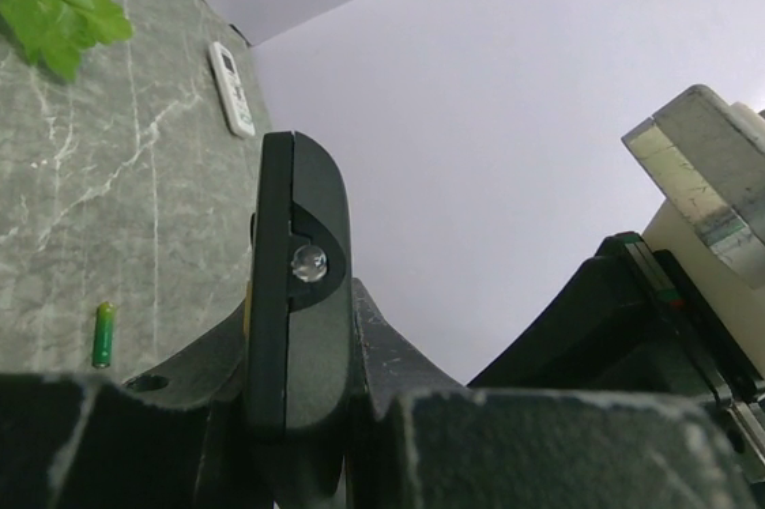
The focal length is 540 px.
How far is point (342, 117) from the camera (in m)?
0.901
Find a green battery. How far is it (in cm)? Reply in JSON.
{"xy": [105, 315], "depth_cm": 35.5}
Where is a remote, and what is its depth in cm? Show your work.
Pixel: (223, 64)
Edges: (217, 42), (244, 137)
Size in pixels = sqrt((244 - 217)^2 + (137 - 42)^2) = 99 px
True size ≈ 13.6 cm
Distance from the camera = focal length * true size / size in pixels = 540 * 13.6 / 99 = 74.2 cm
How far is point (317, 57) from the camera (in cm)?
92.5
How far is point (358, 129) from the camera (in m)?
0.891
